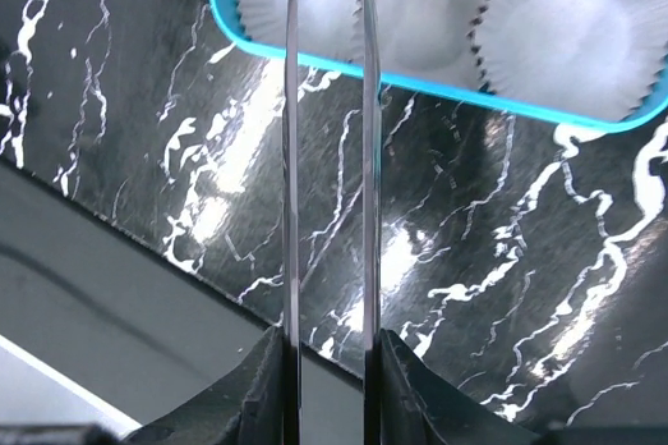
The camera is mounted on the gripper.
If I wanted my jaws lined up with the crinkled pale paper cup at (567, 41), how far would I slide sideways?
Right 10.1 cm
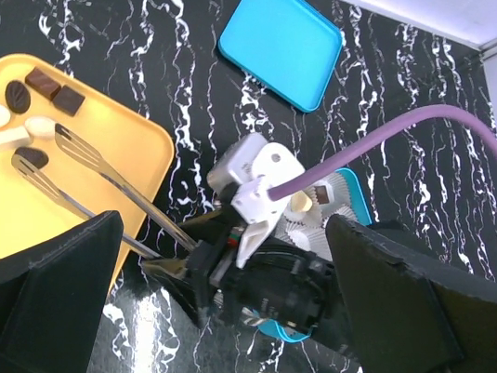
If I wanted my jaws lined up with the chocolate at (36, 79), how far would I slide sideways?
Left 21.5 cm
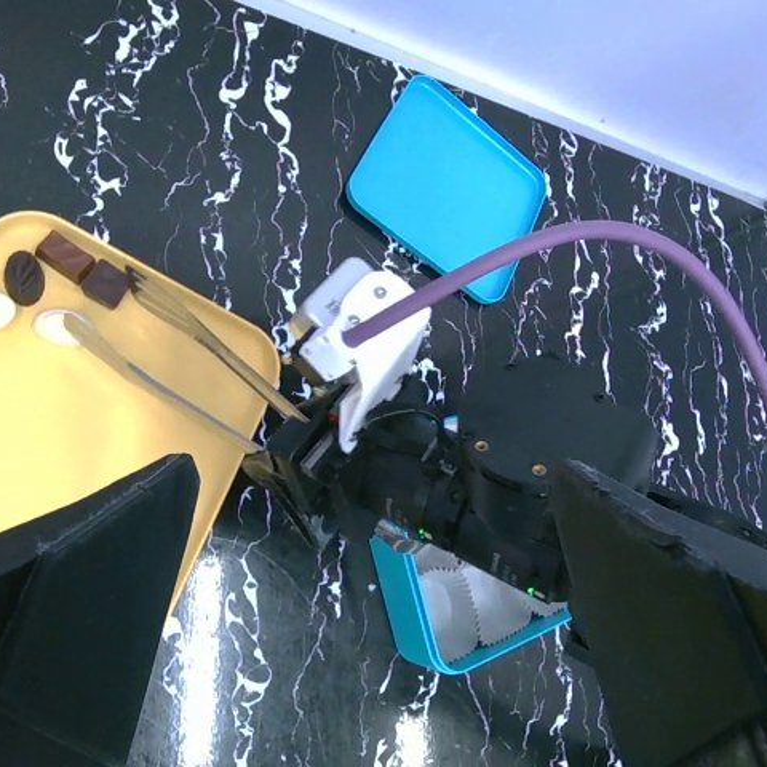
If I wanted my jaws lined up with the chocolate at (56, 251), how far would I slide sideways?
Left 22.2 cm
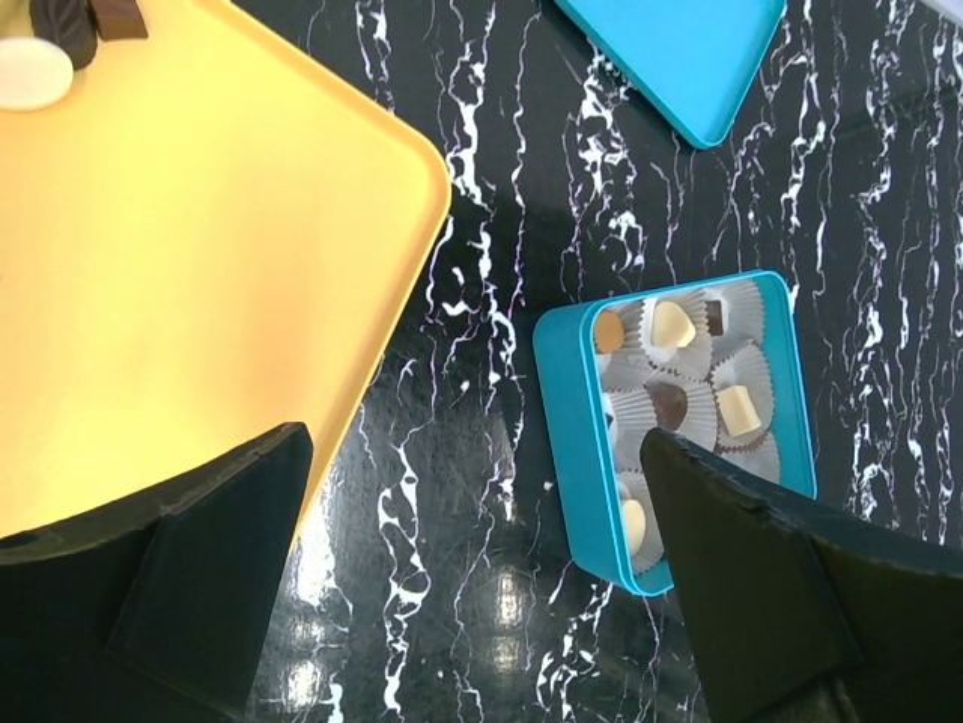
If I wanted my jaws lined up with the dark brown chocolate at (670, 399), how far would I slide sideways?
Right 13.0 cm
